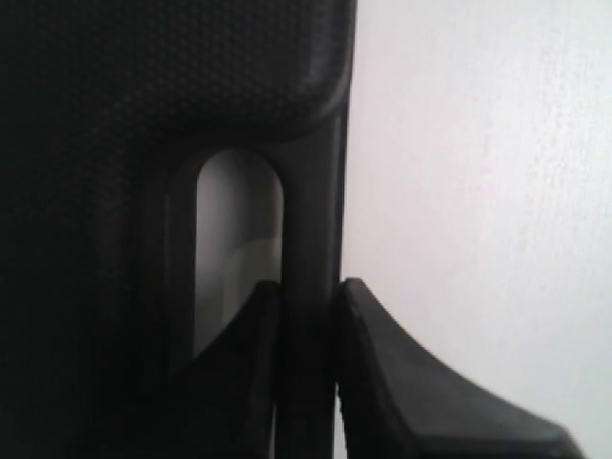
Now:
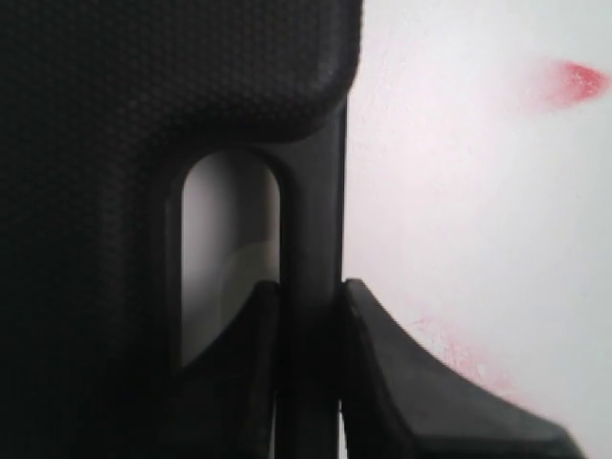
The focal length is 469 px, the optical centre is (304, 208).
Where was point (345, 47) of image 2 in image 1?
moved
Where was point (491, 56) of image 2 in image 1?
out of view
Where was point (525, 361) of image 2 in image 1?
out of view
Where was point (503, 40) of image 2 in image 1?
out of view
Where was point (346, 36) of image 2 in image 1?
moved
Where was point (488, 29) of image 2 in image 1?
out of view
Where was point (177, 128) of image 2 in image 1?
moved
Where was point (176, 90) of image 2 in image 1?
moved
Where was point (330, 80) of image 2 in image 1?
moved
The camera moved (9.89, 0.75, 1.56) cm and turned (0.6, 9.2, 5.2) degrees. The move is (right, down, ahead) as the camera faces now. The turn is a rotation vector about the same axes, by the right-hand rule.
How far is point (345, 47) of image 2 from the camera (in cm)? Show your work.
Same point in image 1: it moved, so can't triangulate
Estimated depth ≈ 8.2 cm
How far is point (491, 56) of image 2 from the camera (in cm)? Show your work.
Same point in image 1: out of view, so can't triangulate
Estimated depth ≈ 13.6 cm
